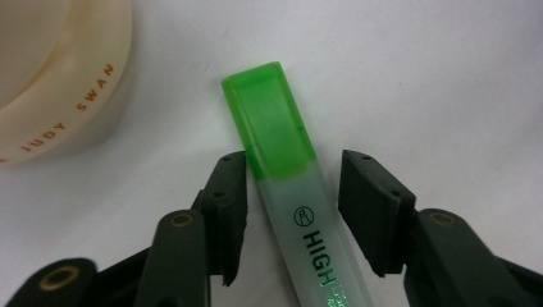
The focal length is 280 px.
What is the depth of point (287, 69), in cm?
11.7
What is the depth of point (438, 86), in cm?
12.1
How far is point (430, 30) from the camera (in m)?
0.12
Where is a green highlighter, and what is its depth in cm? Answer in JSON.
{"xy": [296, 198], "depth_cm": 9.9}
